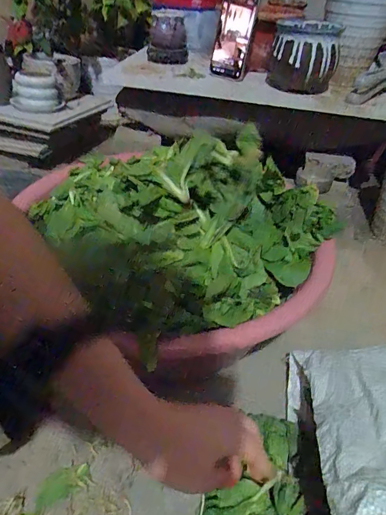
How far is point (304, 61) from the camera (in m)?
0.665
